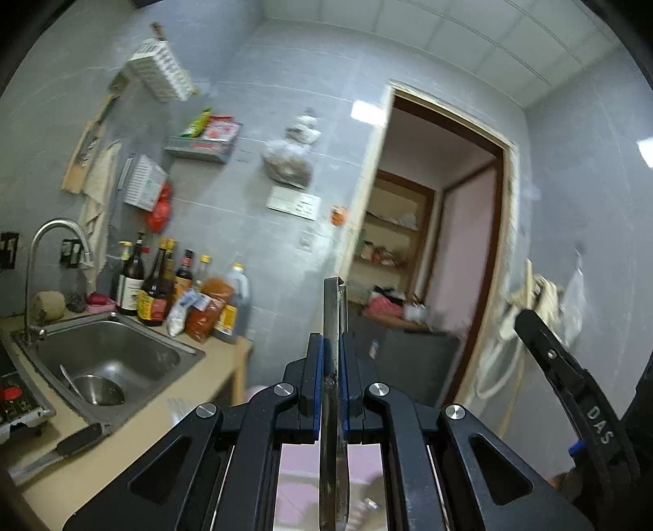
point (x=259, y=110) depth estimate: 83 cm
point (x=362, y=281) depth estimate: 225 cm
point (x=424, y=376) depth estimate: 128 cm
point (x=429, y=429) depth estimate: 6 cm
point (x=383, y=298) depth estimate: 202 cm
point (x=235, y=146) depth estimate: 83 cm
